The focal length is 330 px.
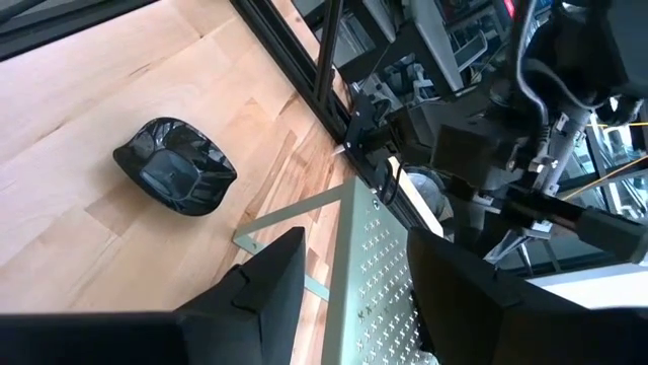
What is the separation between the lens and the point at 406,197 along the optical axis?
72.0 cm

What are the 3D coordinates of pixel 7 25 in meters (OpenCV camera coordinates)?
(-0.226, -0.109, 0.228)

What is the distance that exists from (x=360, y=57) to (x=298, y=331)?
83.8 centimetres

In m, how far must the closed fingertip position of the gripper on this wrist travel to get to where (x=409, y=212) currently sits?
0.625

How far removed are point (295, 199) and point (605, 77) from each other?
1.070 feet

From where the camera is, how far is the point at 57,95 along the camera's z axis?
24.0 cm

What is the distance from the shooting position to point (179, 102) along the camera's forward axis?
32.8 cm

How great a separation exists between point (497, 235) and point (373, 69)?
832mm

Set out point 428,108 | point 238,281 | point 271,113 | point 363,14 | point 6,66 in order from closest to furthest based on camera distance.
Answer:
point 238,281 < point 6,66 < point 271,113 < point 428,108 < point 363,14

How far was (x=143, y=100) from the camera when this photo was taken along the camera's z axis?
29.5 centimetres

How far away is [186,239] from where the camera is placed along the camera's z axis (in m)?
0.286

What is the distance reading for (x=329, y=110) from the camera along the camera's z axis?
1.799 feet

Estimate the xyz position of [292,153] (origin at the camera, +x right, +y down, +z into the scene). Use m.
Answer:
(-0.052, -0.040, 0.455)

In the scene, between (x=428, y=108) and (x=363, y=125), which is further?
(x=363, y=125)

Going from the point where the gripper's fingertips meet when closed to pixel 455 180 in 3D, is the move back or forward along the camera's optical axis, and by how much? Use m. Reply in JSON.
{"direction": "forward", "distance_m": 0.139}

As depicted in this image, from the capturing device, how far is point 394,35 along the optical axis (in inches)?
36.75

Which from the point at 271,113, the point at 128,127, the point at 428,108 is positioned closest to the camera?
the point at 128,127

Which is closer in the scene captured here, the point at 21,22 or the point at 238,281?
the point at 238,281

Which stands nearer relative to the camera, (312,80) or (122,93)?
(122,93)

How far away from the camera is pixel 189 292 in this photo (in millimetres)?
273

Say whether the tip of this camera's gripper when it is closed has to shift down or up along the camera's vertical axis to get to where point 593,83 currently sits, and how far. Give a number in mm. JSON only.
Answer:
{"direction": "up", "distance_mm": 78}

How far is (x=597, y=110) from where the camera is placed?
219mm

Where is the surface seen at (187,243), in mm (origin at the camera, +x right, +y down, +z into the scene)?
(-124, 53, 286)

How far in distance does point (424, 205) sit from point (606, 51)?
686mm

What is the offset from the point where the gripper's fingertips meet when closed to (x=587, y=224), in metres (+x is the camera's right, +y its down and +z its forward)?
(0.146, 0.007, 0.088)

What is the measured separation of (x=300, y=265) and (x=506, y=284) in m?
0.051

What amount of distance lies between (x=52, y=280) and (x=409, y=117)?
18.07 inches
